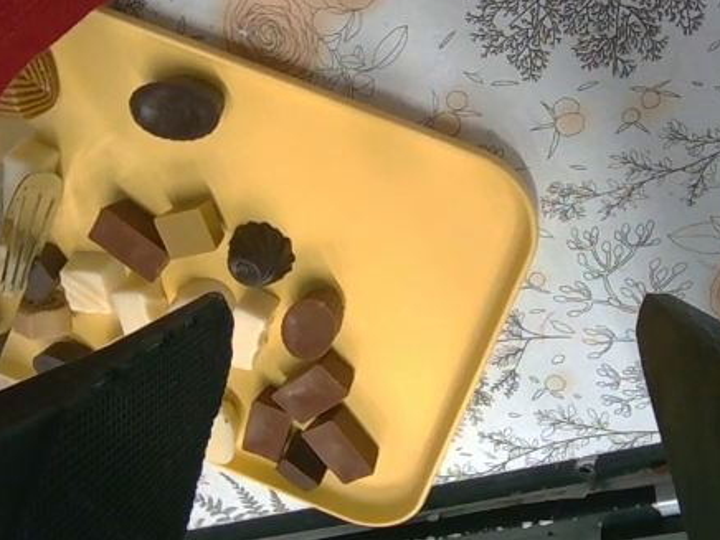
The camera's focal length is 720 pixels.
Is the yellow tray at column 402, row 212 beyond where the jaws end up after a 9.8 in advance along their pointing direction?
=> No
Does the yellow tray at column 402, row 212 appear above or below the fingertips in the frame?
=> Above
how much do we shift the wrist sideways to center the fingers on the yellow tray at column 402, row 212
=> Left 0.016 m
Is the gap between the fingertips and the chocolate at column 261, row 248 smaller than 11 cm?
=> No
